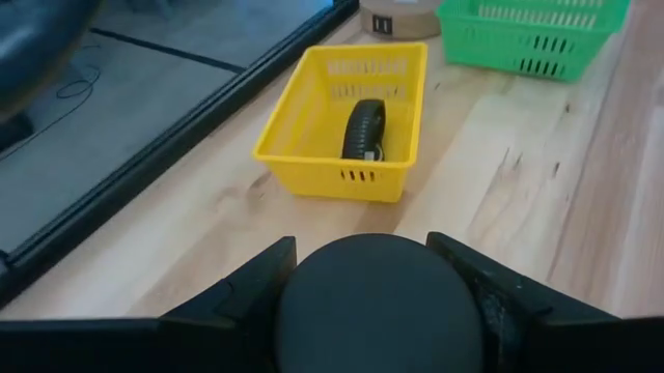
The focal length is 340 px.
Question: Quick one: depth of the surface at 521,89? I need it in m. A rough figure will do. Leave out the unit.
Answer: 0.32

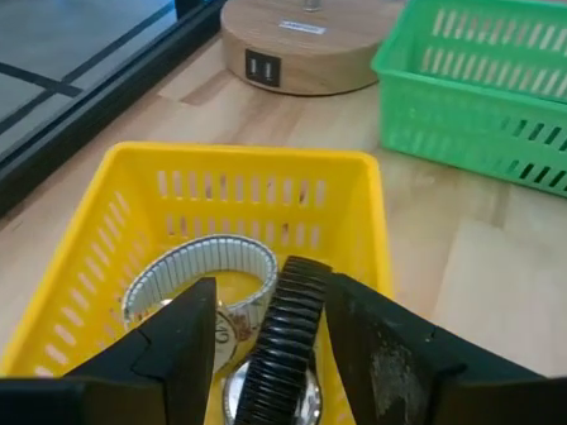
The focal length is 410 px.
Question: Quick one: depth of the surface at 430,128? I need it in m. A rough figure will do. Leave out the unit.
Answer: 0.23

